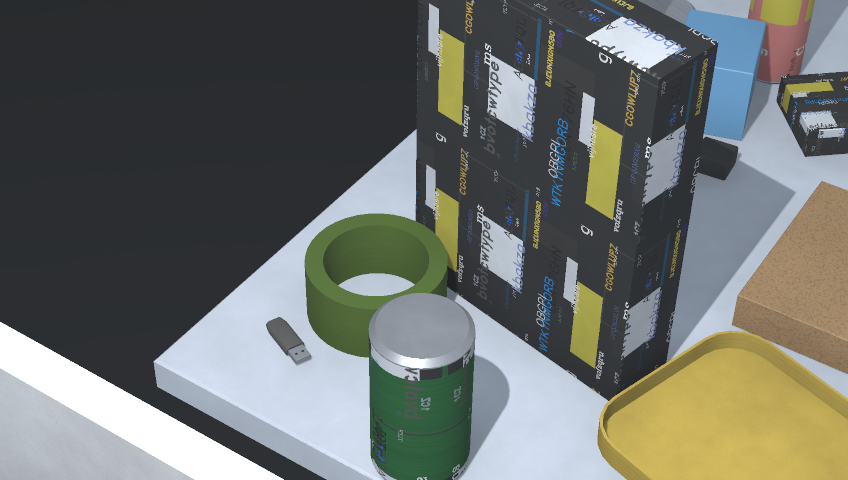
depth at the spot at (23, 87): 246.9cm
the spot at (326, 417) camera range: 107.0cm
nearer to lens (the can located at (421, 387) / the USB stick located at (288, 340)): The can
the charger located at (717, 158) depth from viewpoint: 126.0cm
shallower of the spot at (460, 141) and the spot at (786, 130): The spot at (460, 141)
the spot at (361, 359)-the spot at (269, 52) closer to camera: The spot at (361, 359)
